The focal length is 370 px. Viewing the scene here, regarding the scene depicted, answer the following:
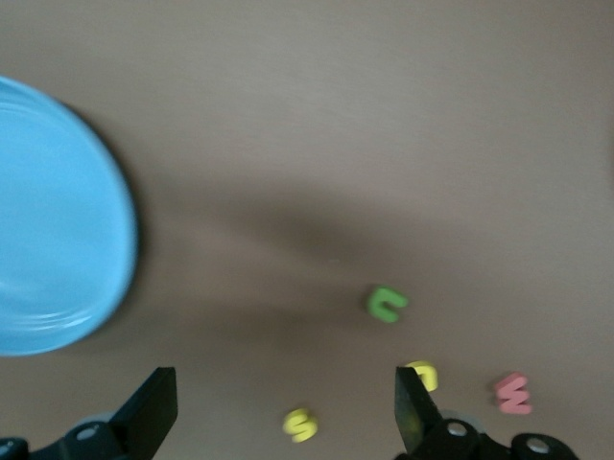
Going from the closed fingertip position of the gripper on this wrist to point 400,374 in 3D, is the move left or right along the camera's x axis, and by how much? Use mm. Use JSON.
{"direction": "right", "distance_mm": 45}

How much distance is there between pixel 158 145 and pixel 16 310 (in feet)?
0.57

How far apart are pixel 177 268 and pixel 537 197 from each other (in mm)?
275

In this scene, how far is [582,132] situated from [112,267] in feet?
1.16

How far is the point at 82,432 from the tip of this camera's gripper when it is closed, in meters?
0.08

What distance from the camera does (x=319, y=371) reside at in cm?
30.6

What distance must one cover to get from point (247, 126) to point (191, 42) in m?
0.07

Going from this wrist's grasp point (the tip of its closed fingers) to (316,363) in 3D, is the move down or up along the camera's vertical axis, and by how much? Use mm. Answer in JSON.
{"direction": "down", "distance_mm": 44}

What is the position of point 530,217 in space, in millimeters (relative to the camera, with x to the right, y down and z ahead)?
(164, -13, 275)

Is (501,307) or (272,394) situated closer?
(501,307)

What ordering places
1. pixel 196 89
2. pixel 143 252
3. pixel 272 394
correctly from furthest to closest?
pixel 272 394 → pixel 143 252 → pixel 196 89

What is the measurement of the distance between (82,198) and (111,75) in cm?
9.0

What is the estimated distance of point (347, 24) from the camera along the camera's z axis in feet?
0.81

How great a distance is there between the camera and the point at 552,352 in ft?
0.98

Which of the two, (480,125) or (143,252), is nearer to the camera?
(480,125)

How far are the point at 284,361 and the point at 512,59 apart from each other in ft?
0.92

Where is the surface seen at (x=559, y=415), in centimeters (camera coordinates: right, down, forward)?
(21.3, 15.5, 31.4)

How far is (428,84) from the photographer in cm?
25.5

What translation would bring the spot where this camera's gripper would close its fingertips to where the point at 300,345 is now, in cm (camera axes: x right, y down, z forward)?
(0.3, 2.8, 13.6)

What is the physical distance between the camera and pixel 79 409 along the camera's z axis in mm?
317

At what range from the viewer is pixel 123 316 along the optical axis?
11.64 inches

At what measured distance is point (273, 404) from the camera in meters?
0.31

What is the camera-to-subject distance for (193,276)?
28.7cm

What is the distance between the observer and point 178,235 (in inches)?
11.01

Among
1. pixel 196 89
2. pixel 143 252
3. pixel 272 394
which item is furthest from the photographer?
pixel 272 394

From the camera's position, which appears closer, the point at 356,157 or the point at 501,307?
the point at 356,157

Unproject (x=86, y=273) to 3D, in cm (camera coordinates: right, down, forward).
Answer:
(-17.0, 3.0, 28.1)
